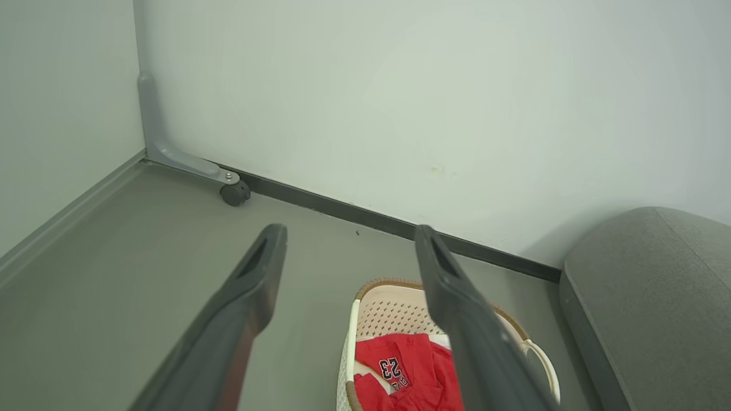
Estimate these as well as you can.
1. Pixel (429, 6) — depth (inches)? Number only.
20.7
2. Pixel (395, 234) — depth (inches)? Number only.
31.4
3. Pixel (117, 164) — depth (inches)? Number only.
22.9
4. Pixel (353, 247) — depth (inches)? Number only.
28.5
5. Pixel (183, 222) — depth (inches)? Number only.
24.8
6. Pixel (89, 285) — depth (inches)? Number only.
18.7
